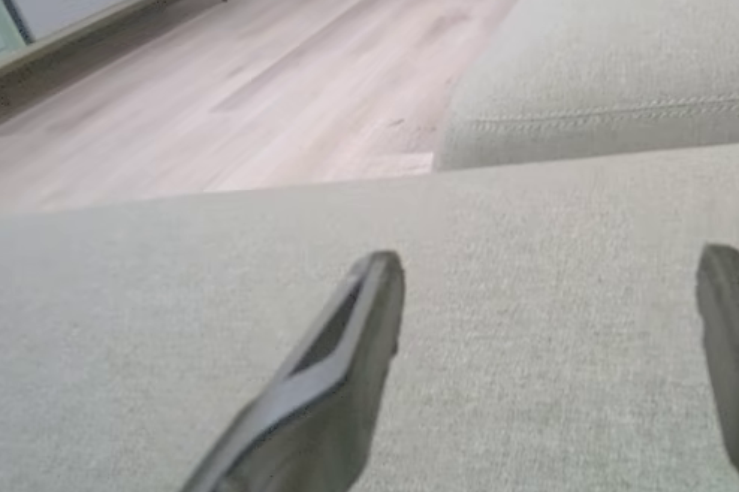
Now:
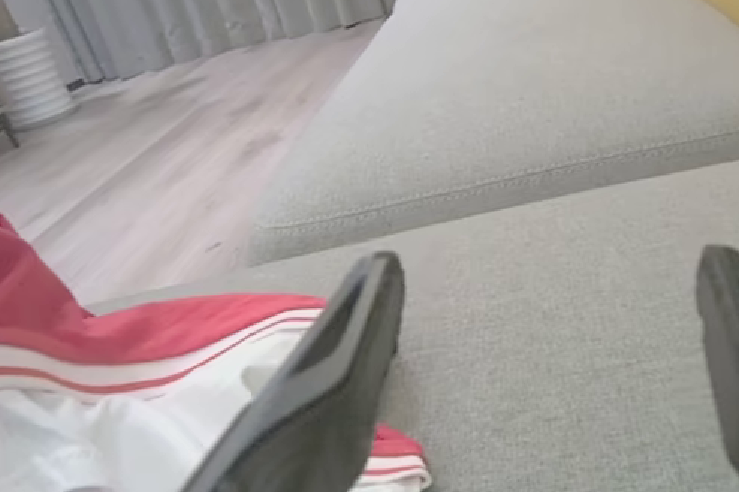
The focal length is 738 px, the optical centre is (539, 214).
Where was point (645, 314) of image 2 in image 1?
out of view
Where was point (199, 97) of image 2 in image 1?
out of view
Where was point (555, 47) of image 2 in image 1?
out of view
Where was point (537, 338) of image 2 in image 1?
out of view
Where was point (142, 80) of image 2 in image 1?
out of view
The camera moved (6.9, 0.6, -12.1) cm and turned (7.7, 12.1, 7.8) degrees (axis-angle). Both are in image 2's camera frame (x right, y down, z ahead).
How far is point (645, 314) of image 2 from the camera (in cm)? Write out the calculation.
Match in image 1: out of view, so can't triangulate
Depth by eye: about 32.3 cm
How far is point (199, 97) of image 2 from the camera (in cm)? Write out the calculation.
Match in image 1: out of view, so can't triangulate
Depth by eye: about 288.8 cm
